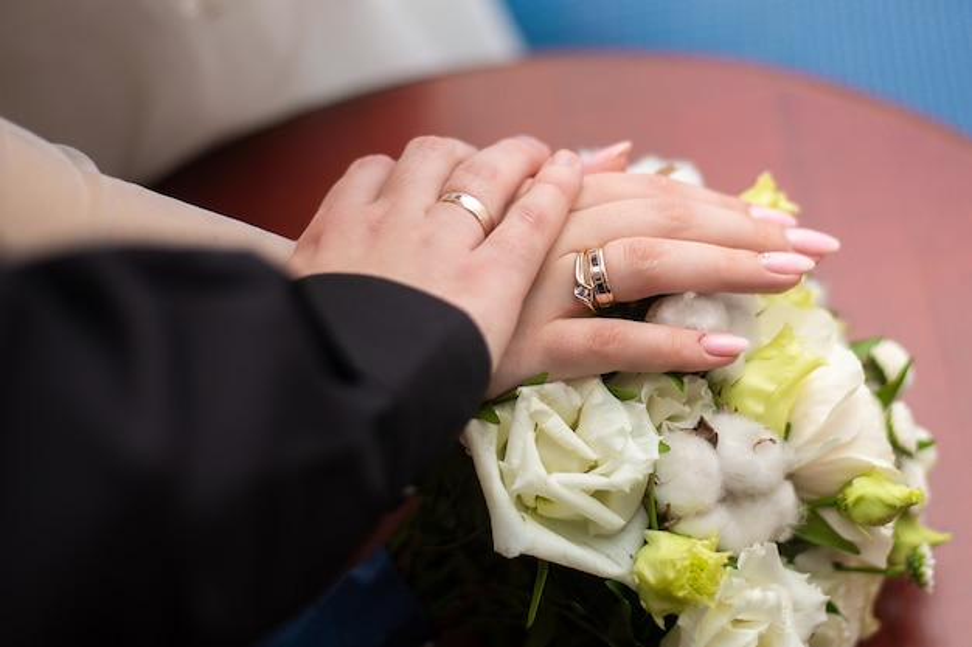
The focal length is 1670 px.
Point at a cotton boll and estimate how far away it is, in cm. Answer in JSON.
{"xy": [747, 520], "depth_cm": 51.5}
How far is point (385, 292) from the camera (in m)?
0.482
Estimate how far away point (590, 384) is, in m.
0.520
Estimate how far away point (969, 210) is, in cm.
68.7
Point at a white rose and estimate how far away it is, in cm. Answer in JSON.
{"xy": [567, 475], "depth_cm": 49.8}
